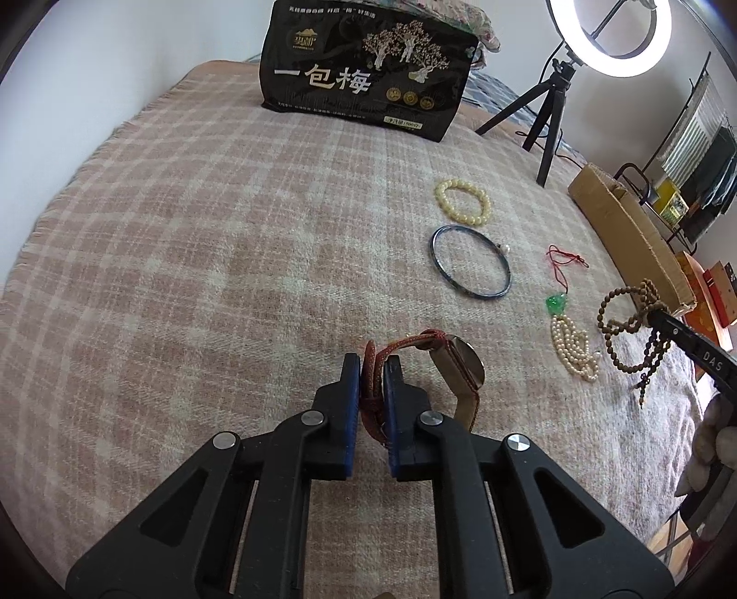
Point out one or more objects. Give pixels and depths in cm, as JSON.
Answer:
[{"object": "wristwatch", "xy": [461, 364], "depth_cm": 11.9}, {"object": "black printed bag", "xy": [366, 69], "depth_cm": 25.0}]

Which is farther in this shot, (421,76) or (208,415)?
(421,76)

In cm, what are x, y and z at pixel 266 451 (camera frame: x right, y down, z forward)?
(-2.7, 4.3, 6.4)

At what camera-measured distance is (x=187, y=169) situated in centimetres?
19.2

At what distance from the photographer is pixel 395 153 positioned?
0.266m

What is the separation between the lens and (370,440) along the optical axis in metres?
0.125

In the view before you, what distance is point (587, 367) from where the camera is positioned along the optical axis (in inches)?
6.76

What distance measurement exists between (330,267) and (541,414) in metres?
0.168

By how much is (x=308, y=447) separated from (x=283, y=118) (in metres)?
0.318

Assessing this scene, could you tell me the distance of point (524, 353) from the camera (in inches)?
6.65

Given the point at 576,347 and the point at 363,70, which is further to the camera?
the point at 363,70

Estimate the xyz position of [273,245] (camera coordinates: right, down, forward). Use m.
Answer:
(-0.060, -0.028, 0.171)

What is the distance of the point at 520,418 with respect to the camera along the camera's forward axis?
14.4 centimetres

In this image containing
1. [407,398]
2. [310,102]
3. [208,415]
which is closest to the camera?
[407,398]

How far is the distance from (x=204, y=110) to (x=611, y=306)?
53.0cm

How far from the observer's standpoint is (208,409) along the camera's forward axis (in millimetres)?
113

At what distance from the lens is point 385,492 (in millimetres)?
111

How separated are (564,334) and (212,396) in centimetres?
24.7
